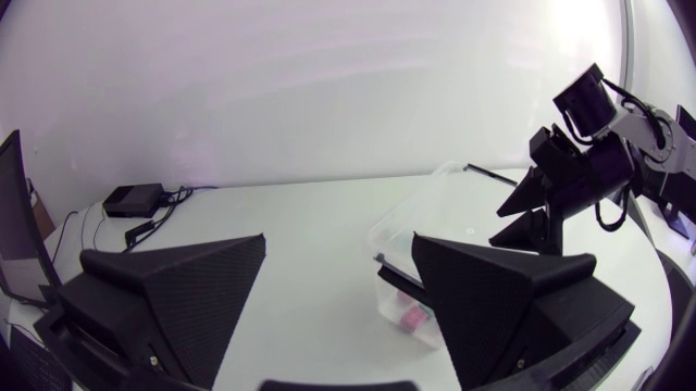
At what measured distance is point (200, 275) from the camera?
61 mm

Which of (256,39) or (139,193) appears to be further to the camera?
(139,193)

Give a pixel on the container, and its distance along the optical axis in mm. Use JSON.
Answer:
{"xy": [419, 217], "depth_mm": 384}

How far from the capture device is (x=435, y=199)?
418 millimetres

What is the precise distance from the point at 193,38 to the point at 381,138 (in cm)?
59.8

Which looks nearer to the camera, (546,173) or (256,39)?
(546,173)

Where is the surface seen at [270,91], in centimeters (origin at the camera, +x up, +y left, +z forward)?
(22.2, 17.5, 59.6)

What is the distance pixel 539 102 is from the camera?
642mm

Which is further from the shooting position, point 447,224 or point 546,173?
point 447,224

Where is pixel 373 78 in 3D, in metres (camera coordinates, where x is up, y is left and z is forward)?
(0.255, -0.093, 0.599)

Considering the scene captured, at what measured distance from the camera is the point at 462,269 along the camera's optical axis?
0.071 meters

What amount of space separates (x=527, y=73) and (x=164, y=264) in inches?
37.16

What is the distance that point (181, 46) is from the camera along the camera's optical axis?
0.494 meters

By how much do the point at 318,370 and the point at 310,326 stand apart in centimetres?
8.2

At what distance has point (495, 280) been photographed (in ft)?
0.181

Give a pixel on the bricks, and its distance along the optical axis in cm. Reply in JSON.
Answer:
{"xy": [414, 318], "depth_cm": 33.2}

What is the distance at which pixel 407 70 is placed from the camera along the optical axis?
1.938ft

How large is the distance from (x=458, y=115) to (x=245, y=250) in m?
0.731

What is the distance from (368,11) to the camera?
0.504 metres
